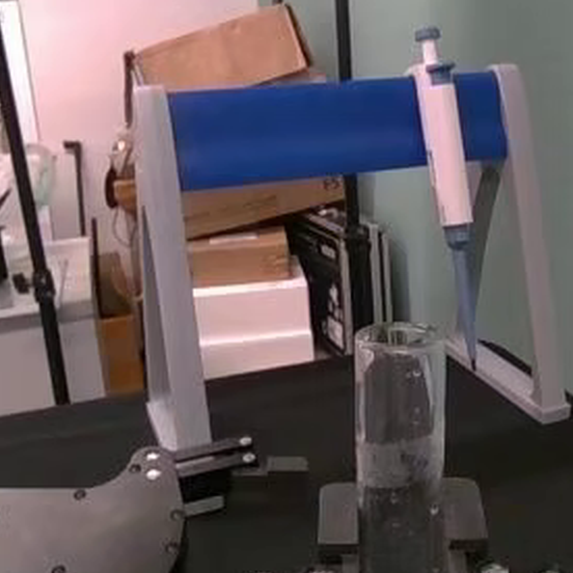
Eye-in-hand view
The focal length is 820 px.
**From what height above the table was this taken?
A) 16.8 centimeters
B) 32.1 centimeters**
B) 32.1 centimeters

